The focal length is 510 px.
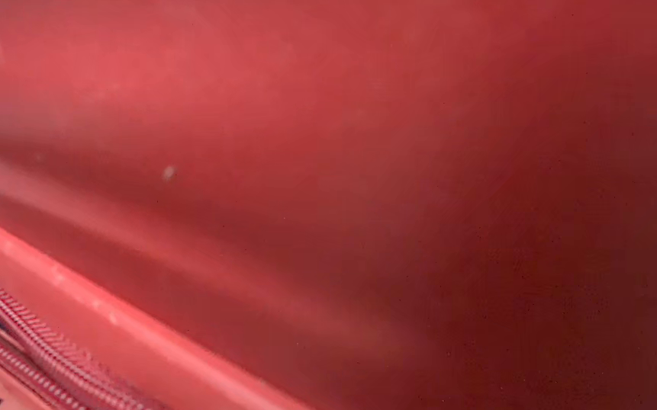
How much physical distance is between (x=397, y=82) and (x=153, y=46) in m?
0.024

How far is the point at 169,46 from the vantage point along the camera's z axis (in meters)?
0.051

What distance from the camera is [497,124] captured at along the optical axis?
0.048 m

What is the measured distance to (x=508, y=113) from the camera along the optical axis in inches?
1.88

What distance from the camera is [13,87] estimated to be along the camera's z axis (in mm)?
62

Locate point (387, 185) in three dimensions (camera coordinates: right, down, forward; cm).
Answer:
(0.4, -0.1, 4.9)

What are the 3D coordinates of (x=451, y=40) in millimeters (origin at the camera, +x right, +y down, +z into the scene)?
(8, -12, 47)

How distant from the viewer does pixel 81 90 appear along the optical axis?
0.056 meters

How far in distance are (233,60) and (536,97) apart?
24 mm

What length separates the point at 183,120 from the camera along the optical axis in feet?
0.172

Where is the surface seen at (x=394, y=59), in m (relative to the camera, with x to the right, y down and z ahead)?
(0.004, -0.011, 0.047)

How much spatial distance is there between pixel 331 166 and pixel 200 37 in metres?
0.017

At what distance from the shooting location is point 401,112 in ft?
0.157

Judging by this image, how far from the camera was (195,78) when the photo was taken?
5.1cm

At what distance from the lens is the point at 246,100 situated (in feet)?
0.164
